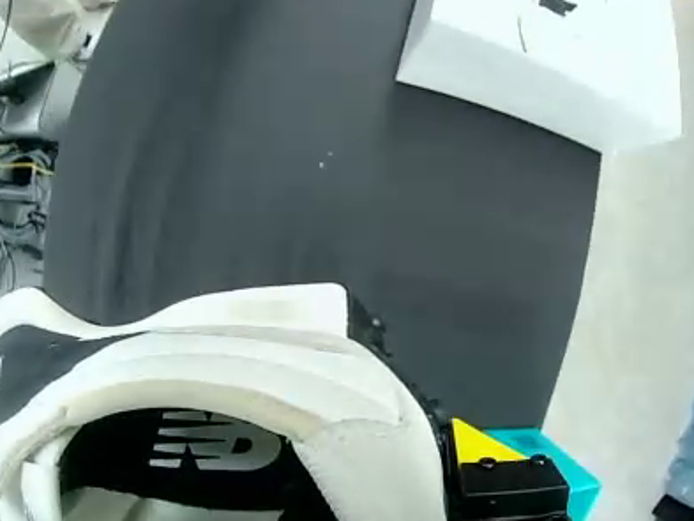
Input: Verify: pixel column 147, row 181 has smaller depth from the camera than pixel column 482, row 368.
Output: Yes
Input: When you look at this photo, can you tell me which of the two, pixel column 657, row 502 or pixel column 362, row 226, is positioned farther away from the camera that took it?
Output: Pixel column 657, row 502
Input: Taking depth into account, what's the distance between pixel column 482, row 368 and pixel column 648, row 32, in centimetres?
Output: 48.5 cm
Input: Please tell me the depth of pixel column 648, row 32 as seen from the camera. [centimetres]
Output: 27.8 cm
Input: Let me know whether pixel column 553, row 271 is farther from the camera than 100 cm.
Output: No
